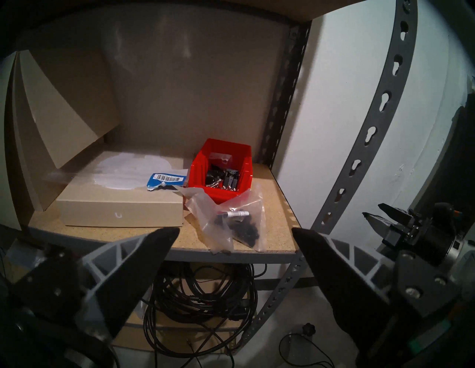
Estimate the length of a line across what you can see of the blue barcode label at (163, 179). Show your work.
True size ≈ 6.0 cm
Edge pixels: (147, 182), (185, 177)
Size in pixels = √((185 - 147)² + (182 - 177)²) = 38 px
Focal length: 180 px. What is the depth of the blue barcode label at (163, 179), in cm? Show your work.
Distance = focal length × true size / size in pixels = 180 × 6.0 / 38 = 28.4 cm
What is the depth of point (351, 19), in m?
0.35
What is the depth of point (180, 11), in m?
0.33
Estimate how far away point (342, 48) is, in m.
0.40
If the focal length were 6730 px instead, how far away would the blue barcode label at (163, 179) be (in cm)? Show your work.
Distance = focal length × true size / size in pixels = 6730 × 6.0 / 38 = 1062.6 cm
